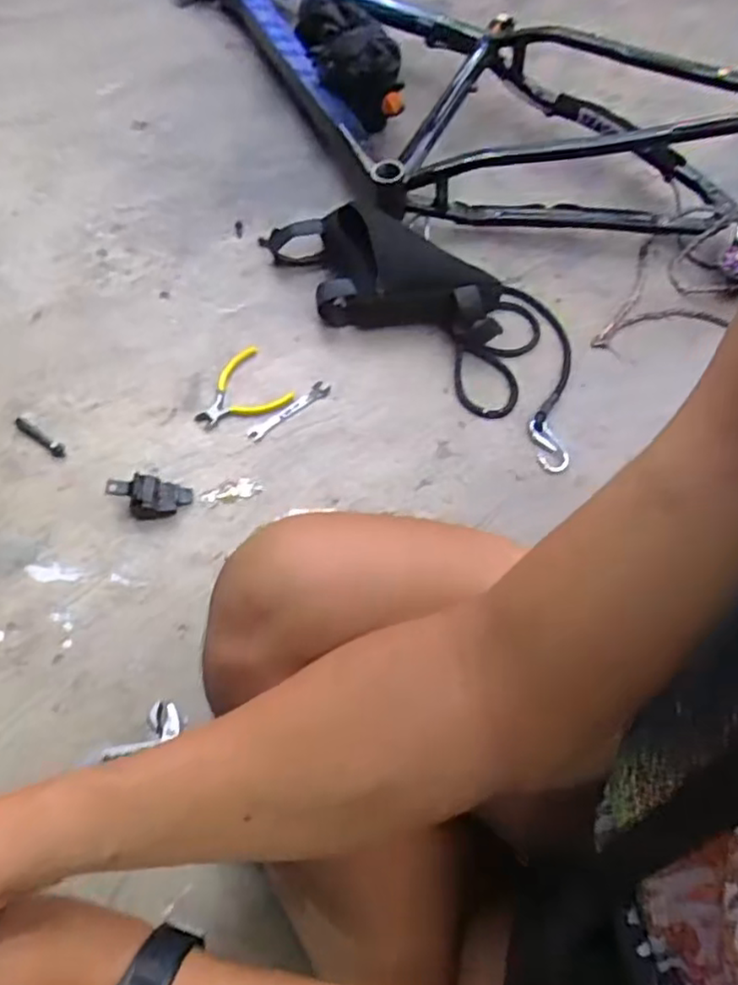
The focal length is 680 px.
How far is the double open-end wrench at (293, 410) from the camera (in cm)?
77.9
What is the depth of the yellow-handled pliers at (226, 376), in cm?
78.3
